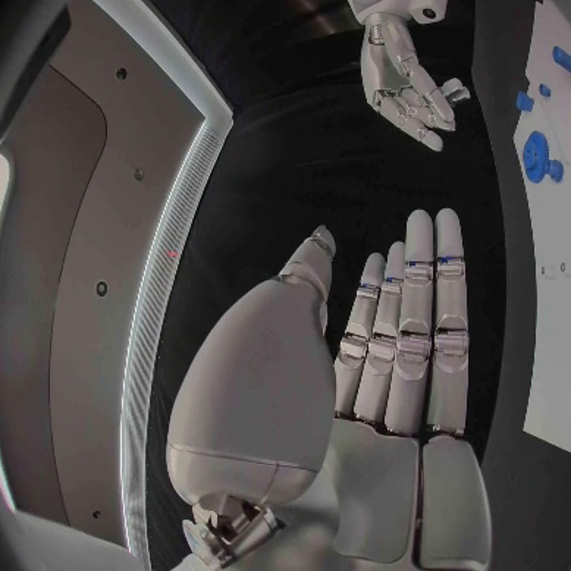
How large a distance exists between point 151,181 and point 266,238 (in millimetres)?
1012

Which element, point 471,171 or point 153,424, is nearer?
point 471,171

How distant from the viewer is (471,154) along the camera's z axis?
1.599 ft

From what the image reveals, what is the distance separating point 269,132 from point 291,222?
67.1 centimetres

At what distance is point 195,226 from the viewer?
4.271 feet

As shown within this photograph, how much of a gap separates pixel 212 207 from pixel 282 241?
67.7cm

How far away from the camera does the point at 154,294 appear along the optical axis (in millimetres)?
1219

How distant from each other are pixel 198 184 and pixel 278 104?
2.401 feet

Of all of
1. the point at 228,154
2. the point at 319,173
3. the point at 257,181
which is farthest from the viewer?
the point at 228,154

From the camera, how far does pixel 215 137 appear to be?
1.424 m

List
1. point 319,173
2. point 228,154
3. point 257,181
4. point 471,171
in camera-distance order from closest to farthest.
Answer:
point 471,171 → point 319,173 → point 257,181 → point 228,154

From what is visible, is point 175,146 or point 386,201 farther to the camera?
point 175,146

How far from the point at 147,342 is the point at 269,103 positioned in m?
1.615

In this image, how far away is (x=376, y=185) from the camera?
685mm

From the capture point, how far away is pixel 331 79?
95.6 centimetres

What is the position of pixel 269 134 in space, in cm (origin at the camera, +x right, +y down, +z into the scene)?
(-12.3, -77.7, 115.8)

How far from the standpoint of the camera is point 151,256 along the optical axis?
1.220m

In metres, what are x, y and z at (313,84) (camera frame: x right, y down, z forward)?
(0.143, -1.057, 1.055)

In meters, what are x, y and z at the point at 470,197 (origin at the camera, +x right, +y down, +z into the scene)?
(0.625, -0.263, 0.473)

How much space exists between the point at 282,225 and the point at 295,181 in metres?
0.197

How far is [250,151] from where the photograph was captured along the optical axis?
120.5 centimetres

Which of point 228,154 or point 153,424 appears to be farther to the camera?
point 228,154

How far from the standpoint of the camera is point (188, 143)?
1.323 m
